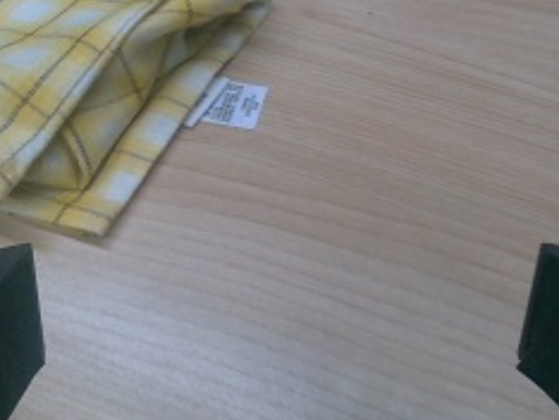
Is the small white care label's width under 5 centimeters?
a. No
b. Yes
b. Yes

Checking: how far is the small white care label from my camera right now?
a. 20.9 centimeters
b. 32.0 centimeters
a. 20.9 centimeters

